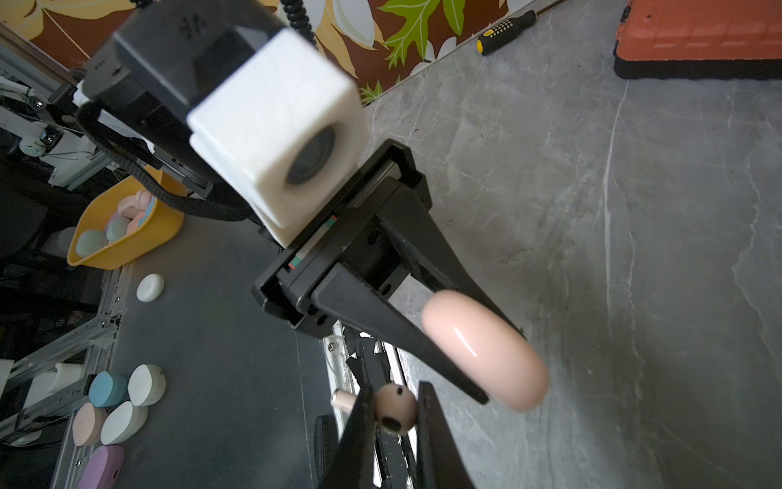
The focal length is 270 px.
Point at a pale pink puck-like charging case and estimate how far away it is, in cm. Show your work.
Location: (487, 351)
Edges: (464, 373), (509, 324)
Apparent size = √((509 - 464)² + (373 - 324)²) = 67 px
Physical size ≈ 2.3 cm
Distance = focal length · physical size / apparent size = 270 · 2.3 / 67 = 9.3 cm
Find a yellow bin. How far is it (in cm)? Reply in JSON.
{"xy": [128, 240], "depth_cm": 52.6}
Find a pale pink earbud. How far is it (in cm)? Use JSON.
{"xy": [395, 408], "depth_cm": 8.9}
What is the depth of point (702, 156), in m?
0.279
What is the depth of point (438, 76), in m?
0.473
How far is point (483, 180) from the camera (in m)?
0.362
